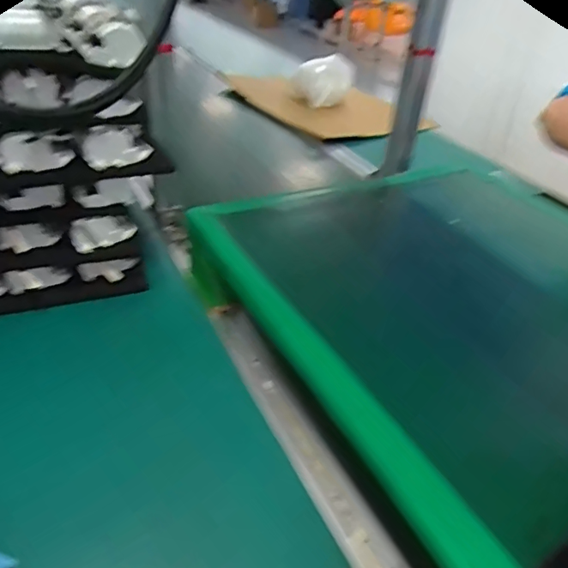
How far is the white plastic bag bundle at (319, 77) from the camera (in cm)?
132.8
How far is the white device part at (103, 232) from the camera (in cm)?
64.4
